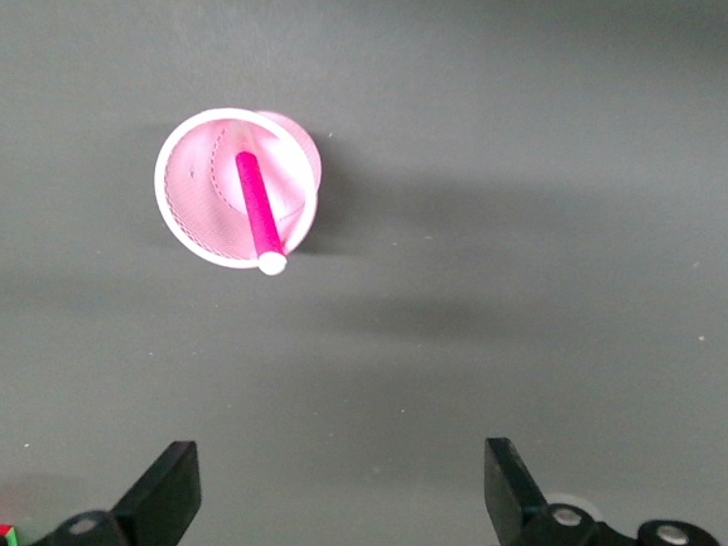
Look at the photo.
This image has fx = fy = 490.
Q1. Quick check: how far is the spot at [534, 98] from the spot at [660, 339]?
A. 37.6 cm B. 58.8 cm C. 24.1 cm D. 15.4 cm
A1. C

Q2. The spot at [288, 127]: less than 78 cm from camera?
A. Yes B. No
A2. A

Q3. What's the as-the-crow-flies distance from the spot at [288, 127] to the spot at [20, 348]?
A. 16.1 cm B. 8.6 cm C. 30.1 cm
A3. C

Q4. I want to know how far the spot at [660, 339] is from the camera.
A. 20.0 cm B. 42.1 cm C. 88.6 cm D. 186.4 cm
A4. B

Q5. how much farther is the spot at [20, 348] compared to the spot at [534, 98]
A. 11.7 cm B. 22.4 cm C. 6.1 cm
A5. C

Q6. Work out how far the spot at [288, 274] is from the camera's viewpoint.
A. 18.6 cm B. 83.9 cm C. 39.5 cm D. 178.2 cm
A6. C

